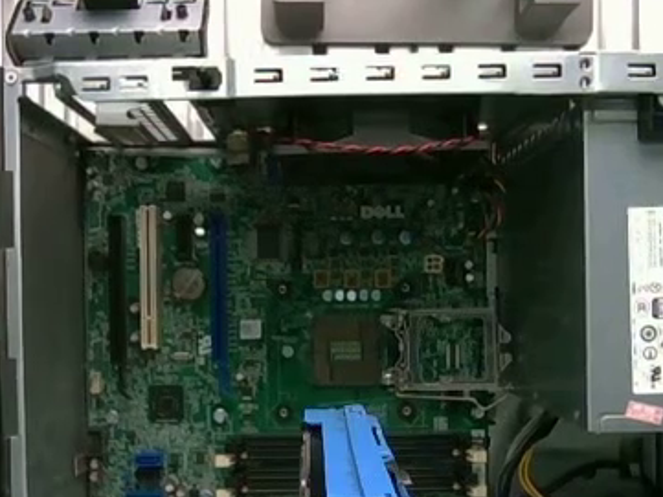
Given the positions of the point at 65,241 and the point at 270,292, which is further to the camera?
the point at 270,292

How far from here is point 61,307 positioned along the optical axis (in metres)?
0.39

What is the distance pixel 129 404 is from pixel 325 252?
0.497 ft

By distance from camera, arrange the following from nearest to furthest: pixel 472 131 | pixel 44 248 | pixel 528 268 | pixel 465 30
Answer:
pixel 472 131 < pixel 44 248 < pixel 528 268 < pixel 465 30

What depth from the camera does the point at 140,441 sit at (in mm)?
433

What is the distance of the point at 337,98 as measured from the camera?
0.29 m

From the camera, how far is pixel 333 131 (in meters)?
0.30

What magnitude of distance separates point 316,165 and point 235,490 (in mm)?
205

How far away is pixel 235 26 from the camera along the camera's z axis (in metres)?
0.47

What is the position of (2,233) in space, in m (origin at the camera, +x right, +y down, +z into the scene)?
(-0.132, -0.006, 0.288)

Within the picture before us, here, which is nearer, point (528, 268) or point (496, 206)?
point (528, 268)

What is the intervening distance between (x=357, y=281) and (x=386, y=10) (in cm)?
17.2

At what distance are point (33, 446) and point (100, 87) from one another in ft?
0.53

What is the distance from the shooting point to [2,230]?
28.8 cm

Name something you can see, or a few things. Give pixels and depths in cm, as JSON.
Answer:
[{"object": "motherboard", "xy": [276, 325], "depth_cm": 43.9}]

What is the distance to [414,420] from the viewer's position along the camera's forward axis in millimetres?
437

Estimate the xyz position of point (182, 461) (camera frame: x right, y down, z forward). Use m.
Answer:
(-0.091, 0.130, 0.433)

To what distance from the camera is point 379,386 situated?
437 millimetres
